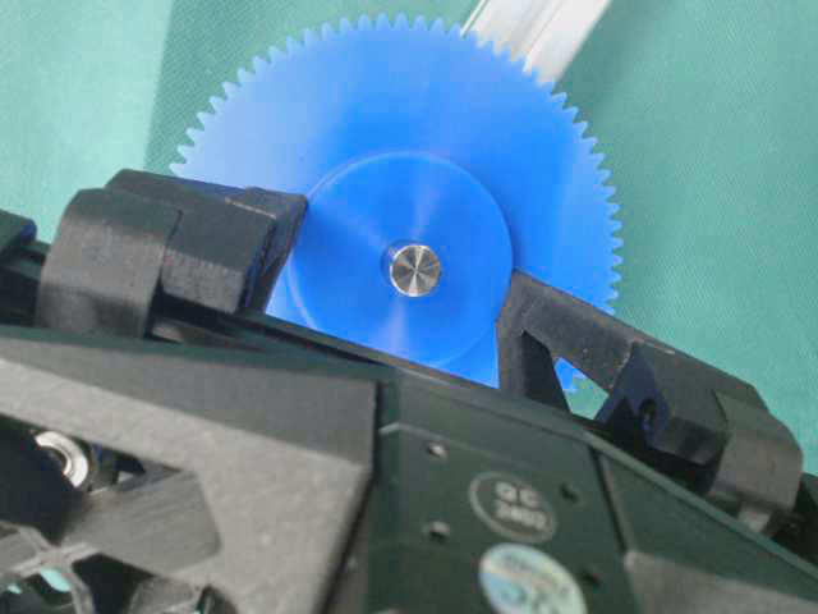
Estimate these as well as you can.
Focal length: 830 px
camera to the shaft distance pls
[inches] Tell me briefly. 7.0 inches or so.
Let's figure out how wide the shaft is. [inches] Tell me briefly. My estimate is 0.4 inches.
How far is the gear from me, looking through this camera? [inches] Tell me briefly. The gear sits about 6.8 inches away.
